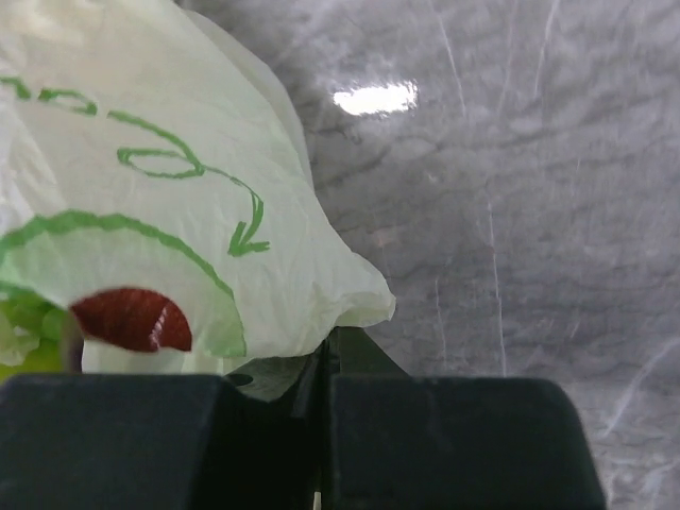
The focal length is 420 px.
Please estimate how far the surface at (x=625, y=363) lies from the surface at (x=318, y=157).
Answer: around 5.4in
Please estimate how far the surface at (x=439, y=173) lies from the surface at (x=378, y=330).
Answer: around 2.8in
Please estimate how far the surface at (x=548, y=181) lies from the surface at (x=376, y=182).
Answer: around 2.4in
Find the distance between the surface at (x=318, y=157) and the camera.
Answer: around 6.7in
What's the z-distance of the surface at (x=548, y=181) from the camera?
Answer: around 5.6in
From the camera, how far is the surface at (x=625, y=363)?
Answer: around 5.8in
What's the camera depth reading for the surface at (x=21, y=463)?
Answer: around 1.2in
